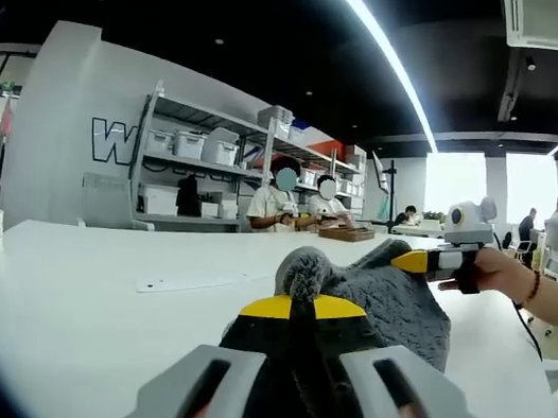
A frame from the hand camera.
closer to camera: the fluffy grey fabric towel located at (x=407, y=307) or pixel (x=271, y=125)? The fluffy grey fabric towel located at (x=407, y=307)
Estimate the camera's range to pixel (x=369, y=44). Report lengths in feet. Approximately 6.3 ft
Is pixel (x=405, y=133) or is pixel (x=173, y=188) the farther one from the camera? Pixel (x=405, y=133)
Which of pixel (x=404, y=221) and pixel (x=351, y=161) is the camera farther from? Pixel (x=351, y=161)
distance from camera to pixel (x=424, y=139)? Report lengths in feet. Approximately 14.6 ft
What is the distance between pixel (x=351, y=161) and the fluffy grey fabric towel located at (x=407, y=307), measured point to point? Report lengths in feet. Approximately 16.5 ft
